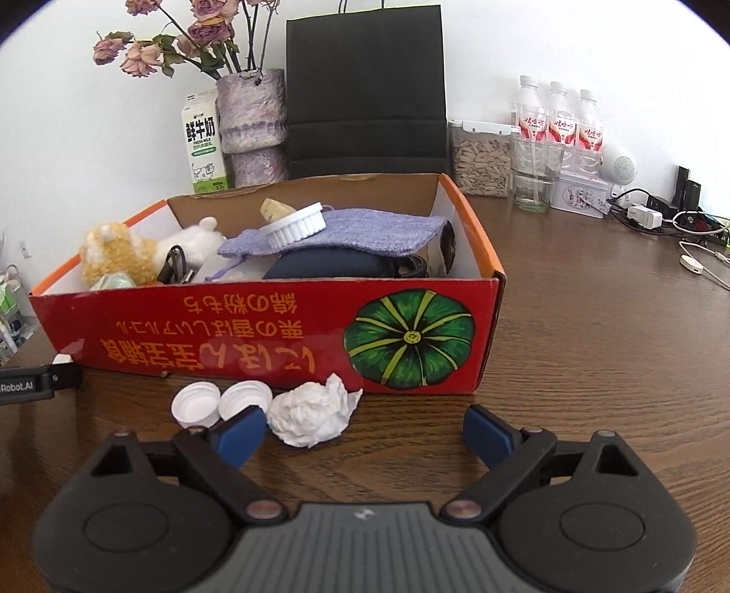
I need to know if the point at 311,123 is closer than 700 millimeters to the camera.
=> Yes.
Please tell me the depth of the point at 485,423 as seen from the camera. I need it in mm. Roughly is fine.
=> 115
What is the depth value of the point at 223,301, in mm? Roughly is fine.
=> 147
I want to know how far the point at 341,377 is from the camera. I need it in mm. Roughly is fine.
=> 172
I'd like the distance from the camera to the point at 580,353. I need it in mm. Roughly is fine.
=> 197
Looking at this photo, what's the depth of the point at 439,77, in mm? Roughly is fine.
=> 393
